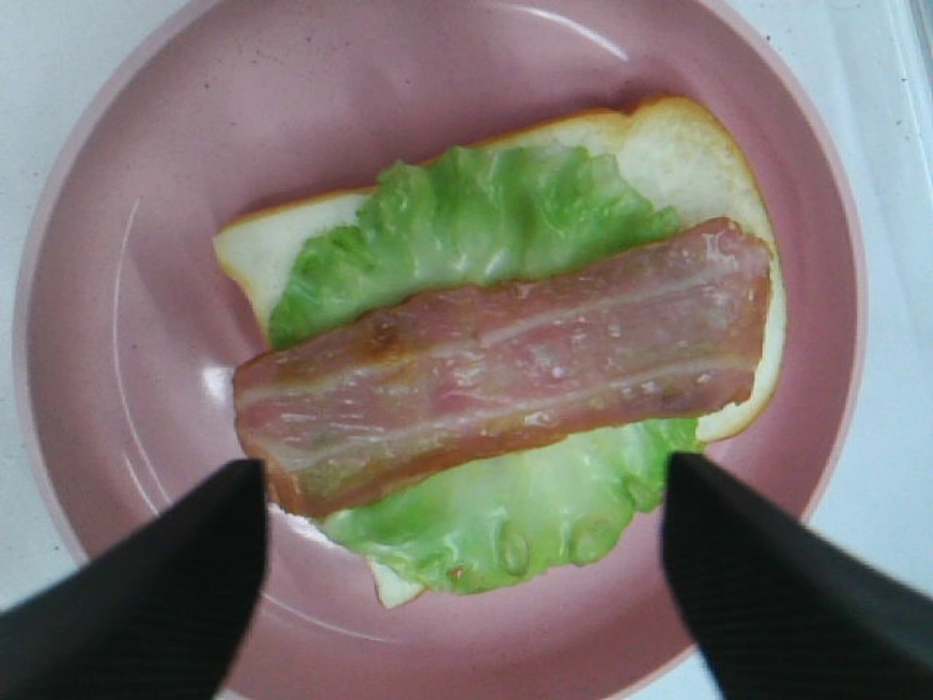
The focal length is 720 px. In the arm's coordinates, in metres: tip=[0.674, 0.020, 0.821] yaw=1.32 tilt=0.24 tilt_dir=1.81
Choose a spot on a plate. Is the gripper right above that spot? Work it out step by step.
Plate: pixel (251, 105)
Going straight down, the gripper lands at: (413, 397)
Offset right in the picture ≈ -0.035 m
Offset up in the picture ≈ 0.066 m
Picture right, in the arm's axes = (cos(yaw), sin(yaw)) = (cos(1.32), sin(1.32)) = (0.248, 0.969)
Picture up, in the arm's axes = (-sin(yaw), cos(yaw)) = (-0.969, 0.248)
Move = offset right × picture right + offset up × picture up = -0.035 × (0.248, 0.969) + 0.066 × (-0.969, 0.248) = (-0.073, -0.018) m
Goal = tip + move = (0.674, 0.020) + (-0.073, -0.018) = (0.601, 0.002) m
Distance to move = √((-0.073)² + (-0.018)²) = 0.075 m
Lined up (within 0.02 m)? 0.075 ≥ 0.02, so no
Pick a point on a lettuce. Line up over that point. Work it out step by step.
Lettuce: pixel (481, 218)
Going straight down, the gripper lands at: (413, 397)
Offset right in the picture ≈ 0.017 m
Offset up in the picture ≈ 0.042 m
Picture right, in the arm's axes = (cos(yaw), sin(yaw)) = (cos(1.32), sin(1.32)) = (0.248, 0.969)
Picture up, in the arm's axes = (-sin(yaw), cos(yaw)) = (-0.969, 0.248)
Move = offset right × picture right + offset up × picture up = 0.017 × (0.248, 0.969) + 0.042 × (-0.969, 0.248) = (-0.036, 0.027) m
Goal = tip + move = (0.674, 0.020) + (-0.036, 0.027) = (0.638, 0.047) m
Distance to move = √((-0.036)² + 0.027²) = 0.045 m
Lined up before moving (within 0.02 m)? 0.045 ≥ 0.02, so no
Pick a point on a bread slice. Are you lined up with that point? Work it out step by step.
Bread slice: pixel (678, 156)
Going straight down, the gripper lands at: (413, 397)
Offset right in the picture ≈ 0.069 m
Offset up in the picture ≈ 0.056 m
Picture right, in the arm's axes = (cos(yaw), sin(yaw)) = (cos(1.32), sin(1.32)) = (0.248, 0.969)
Picture up, in the arm's axes = (-sin(yaw), cos(yaw)) = (-0.969, 0.248)
Move = offset right × picture right + offset up × picture up = 0.069 × (0.248, 0.969) + 0.056 × (-0.969, 0.248) = (-0.037, 0.081) m
Goal = tip + move = (0.674, 0.020) + (-0.037, 0.081) = (0.637, 0.101) m
Distance to move = √((-0.037)² + 0.081²) = 0.089 m
Lined up (within 0.02 m)? 0.089 ≥ 0.02, so no
